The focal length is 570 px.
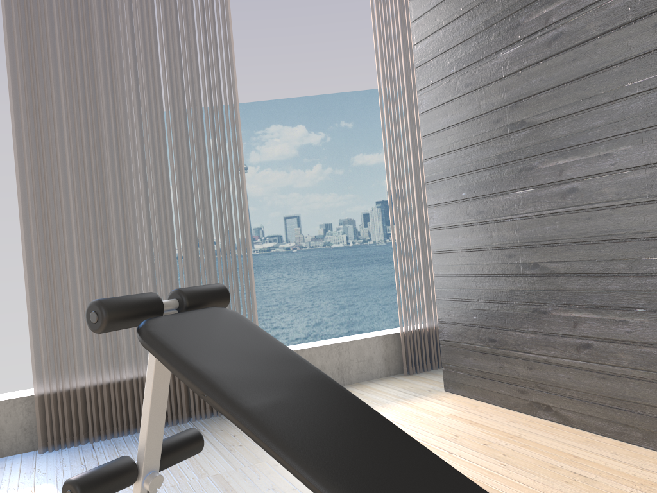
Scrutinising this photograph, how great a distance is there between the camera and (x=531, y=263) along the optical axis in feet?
8.13

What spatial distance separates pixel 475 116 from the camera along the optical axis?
8.93 ft

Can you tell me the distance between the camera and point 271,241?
107 feet

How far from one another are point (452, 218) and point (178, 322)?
185cm

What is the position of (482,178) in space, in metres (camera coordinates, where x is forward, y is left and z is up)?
(2.71, -0.73, 0.32)

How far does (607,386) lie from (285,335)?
3090cm

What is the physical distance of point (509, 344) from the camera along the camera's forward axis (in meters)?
2.63

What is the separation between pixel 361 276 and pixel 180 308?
30.8 m

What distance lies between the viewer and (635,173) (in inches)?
79.4

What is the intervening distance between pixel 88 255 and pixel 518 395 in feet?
7.02

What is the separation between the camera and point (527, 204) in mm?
2473

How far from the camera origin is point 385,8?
11.8 feet

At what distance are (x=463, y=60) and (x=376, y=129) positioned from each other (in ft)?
98.9

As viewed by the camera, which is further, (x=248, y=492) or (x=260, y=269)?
(x=260, y=269)

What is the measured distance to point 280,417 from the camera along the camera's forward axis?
121 cm

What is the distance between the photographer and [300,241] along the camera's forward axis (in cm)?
3249

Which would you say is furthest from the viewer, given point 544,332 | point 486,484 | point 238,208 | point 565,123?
point 238,208

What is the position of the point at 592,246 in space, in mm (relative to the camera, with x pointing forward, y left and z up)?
(2197, -1019, -1)

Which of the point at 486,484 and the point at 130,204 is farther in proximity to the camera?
the point at 130,204

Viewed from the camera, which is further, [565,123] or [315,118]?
[315,118]

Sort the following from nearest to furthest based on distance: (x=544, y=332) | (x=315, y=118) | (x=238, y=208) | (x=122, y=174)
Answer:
(x=544, y=332), (x=122, y=174), (x=238, y=208), (x=315, y=118)

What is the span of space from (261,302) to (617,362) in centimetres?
3100

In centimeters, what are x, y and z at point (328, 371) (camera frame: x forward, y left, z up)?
(339, 0, -75)
